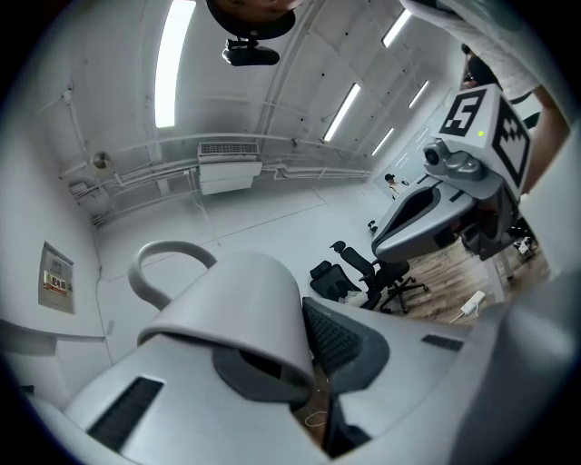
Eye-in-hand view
**Question:** Does the camera see point x=311, y=290 at a greater distance than point x=286, y=152?
[a] Yes [b] No
**Answer:** [b]

**Question:** Tell me how far into the scene point x=289, y=240 sits, measured from the camera.
[a] 9.93 m [b] 4.70 m [c] 2.23 m
**Answer:** [c]

**Question:** Which is farther out, point x=316, y=108 or point x=369, y=269?
[a] point x=369, y=269 [b] point x=316, y=108
**Answer:** [b]

**Question:** Distance of point x=282, y=237 from the lens?
[a] 1.27 m [b] 6.71 m [c] 2.22 m [d] 3.86 m
**Answer:** [c]

**Question:** How far are point x=369, y=269 and point x=286, y=152 from each other?
[a] 2.78 m [b] 10.84 m [c] 5.49 m [d] 21.41 m
**Answer:** [a]

**Question:** what is distance between point x=282, y=237 and point x=289, y=240
[a] 0.02 m [b] 0.11 m [c] 0.04 m [d] 0.06 m
**Answer:** [b]

